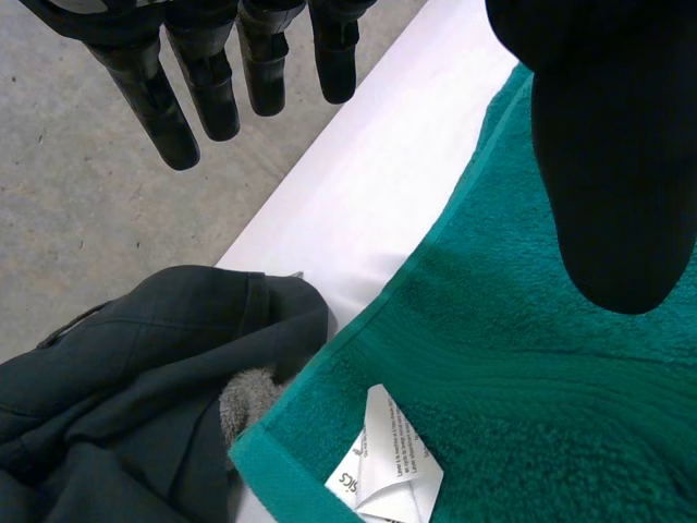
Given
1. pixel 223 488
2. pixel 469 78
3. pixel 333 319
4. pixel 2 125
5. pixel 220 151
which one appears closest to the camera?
pixel 223 488

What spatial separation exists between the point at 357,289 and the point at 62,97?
473mm

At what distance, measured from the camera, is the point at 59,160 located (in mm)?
522

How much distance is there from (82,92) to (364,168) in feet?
1.239

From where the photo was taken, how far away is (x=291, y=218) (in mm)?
502

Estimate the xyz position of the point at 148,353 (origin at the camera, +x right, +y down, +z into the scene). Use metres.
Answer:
(-0.110, 0.048, 0.233)

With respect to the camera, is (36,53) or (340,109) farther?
(340,109)

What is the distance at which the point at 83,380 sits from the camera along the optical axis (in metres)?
0.224

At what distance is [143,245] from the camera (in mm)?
580

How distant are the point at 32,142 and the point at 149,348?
0.430 meters

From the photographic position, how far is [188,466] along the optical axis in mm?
219

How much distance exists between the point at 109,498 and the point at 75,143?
483 millimetres

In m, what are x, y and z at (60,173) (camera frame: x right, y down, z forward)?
(-0.358, -0.113, 0.524)

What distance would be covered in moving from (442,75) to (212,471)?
408mm

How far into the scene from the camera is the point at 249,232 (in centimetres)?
60.4

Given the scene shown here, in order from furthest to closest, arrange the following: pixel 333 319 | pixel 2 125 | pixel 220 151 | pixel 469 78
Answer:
pixel 220 151 → pixel 2 125 → pixel 469 78 → pixel 333 319

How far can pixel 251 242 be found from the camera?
56.8cm

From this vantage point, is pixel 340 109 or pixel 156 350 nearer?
pixel 156 350

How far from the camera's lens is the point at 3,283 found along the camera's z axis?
510mm

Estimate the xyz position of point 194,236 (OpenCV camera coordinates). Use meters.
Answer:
(-0.222, -0.040, 0.611)

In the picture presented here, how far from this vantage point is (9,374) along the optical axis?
22.5cm

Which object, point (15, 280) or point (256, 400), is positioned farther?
point (15, 280)

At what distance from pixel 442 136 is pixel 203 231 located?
396 millimetres
